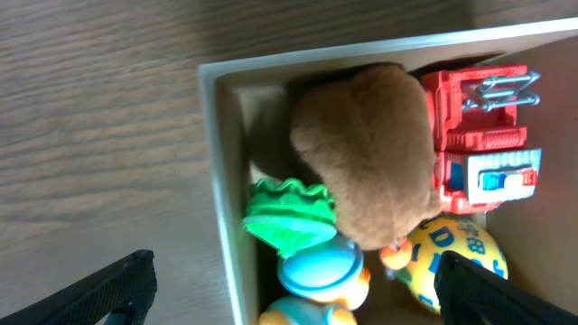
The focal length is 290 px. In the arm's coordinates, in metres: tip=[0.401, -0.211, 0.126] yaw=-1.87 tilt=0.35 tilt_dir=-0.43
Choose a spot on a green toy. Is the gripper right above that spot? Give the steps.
Green toy: at (290, 219)
Going straight down, the gripper lands at: (284, 222)
Error right in the picture ≈ 0.003 m
Error up in the picture ≈ 0.001 m
Picture right, in the arm's axes = (cos(yaw), sin(yaw)) = (cos(-1.87), sin(-1.87)) = (-0.295, -0.956)
Picture up, in the arm's axes = (-sin(yaw), cos(yaw)) = (0.956, -0.295)
Move = error right * picture right + error up * picture up = 0.003 * (-0.295, -0.956) + 0.001 * (0.956, -0.295) = (0.000, -0.003) m
New position = tip + move = (0.401, -0.211) + (0.000, -0.003) = (0.401, -0.214) m
Length of the move = sqrt(0.000^2 + (-0.003)^2) = 0.003 m
Lined up (within 0.02 m)? 0.003 < 0.02, so yes
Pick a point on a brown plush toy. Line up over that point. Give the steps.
Brown plush toy: at (362, 140)
Going straight down, the gripper lands at: (284, 222)
Error right in the picture ≈ 0.038 m
Error up in the picture ≈ 0.040 m
Picture right, in the arm's axes = (cos(yaw), sin(yaw)) = (cos(-1.87), sin(-1.87)) = (-0.295, -0.956)
Picture up, in the arm's axes = (-sin(yaw), cos(yaw)) = (0.956, -0.295)
Move = error right * picture right + error up * picture up = 0.038 * (-0.295, -0.956) + 0.040 * (0.956, -0.295) = (0.027, -0.048) m
New position = tip + move = (0.401, -0.211) + (0.027, -0.048) = (0.428, -0.259) m
Length of the move = sqrt(0.027^2 + (-0.048)^2) = 0.055 m
Lined up before moving (within 0.02 m)? 0.055 >= 0.02, so no
